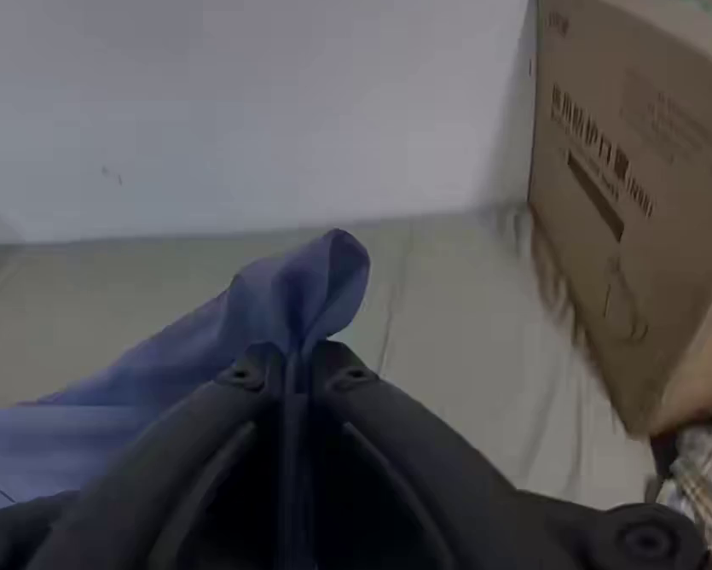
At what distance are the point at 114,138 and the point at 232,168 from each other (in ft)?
0.889

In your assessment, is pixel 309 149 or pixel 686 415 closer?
pixel 686 415

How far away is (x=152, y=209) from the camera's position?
1.042 meters

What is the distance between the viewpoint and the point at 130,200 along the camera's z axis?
3.362ft

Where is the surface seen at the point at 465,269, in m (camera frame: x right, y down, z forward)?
(0.208, -0.024, 0.913)

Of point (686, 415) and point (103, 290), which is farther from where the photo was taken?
point (103, 290)

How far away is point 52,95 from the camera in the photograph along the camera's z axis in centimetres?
84.0

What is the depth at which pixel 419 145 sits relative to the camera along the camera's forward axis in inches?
37.71

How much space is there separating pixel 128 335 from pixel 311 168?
0.499m

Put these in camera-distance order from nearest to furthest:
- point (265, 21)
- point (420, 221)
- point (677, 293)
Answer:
point (677, 293) < point (265, 21) < point (420, 221)

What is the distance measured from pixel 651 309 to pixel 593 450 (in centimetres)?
20.6

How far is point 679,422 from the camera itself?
592mm

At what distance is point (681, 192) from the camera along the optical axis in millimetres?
464

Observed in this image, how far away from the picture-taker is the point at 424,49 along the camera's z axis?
82.1cm

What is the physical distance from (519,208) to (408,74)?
392 mm

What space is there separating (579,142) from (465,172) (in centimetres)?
31.2

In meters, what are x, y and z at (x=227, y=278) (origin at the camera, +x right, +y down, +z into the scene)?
(-0.255, -0.007, 0.951)

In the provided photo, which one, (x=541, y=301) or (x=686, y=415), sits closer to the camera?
(x=686, y=415)

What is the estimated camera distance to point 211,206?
1040 mm

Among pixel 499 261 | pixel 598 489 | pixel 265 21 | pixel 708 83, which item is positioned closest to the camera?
pixel 708 83

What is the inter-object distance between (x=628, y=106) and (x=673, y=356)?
319mm

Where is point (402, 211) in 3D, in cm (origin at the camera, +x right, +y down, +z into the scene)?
(10.5, -16.0, 106.4)

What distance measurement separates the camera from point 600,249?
703 mm
